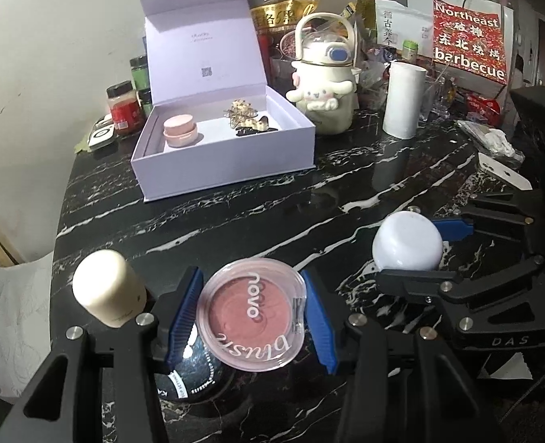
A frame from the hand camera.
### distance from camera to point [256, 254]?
22.3 cm

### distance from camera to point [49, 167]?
46.4 cm

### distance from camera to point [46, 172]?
46.5 cm

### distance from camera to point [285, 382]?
14.4 cm

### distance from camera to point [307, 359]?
15.5 cm

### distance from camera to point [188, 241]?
23.5 cm

